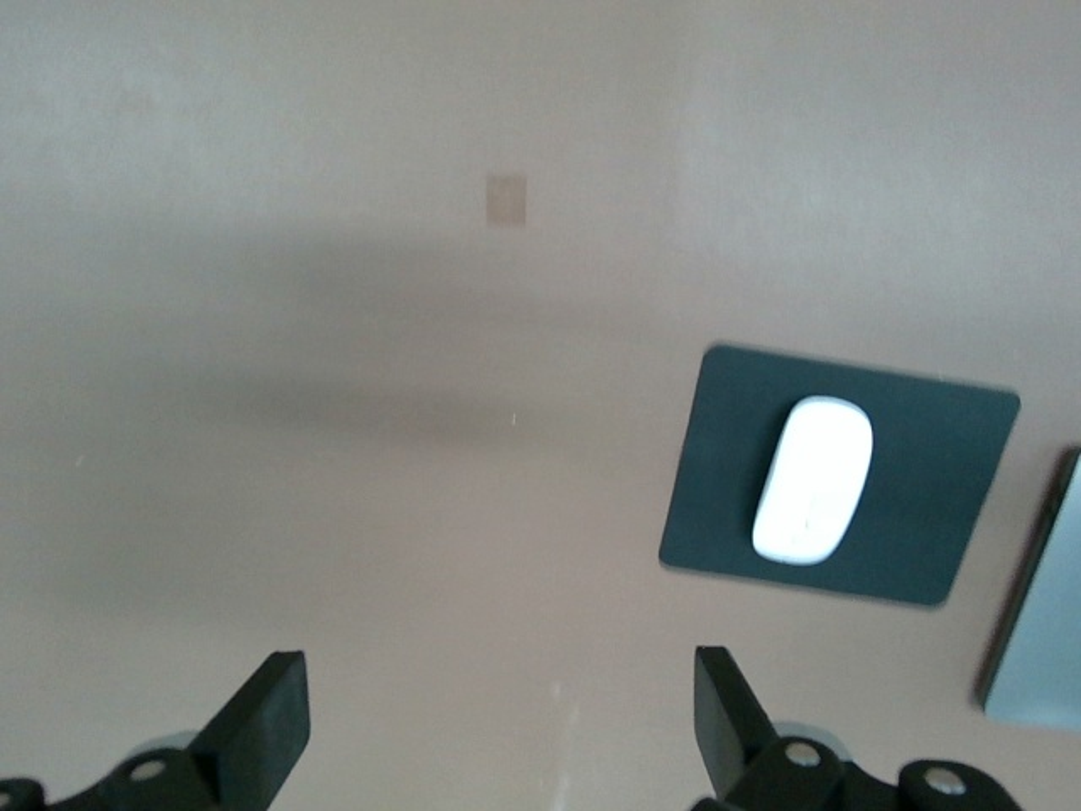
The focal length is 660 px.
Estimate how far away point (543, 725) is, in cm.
50.0
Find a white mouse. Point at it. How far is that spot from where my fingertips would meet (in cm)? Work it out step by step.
Where the fingertips would meet: at (504, 660), depth ≈ 16.4 cm
White mouse: at (820, 465), depth ≈ 41.0 cm
Ahead = object depth − fingertip depth = 41.0 − 16.4 = 24.6 cm
Right of the fingertips ≈ 18.3 cm
Down from the fingertips ≈ -2.9 cm
Distance = √(ahead² + right² + down²) = √(24.6² + 18.3² + (-2.9)²) = 30.8 cm
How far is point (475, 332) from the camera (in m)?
0.415
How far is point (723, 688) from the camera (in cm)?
12.7
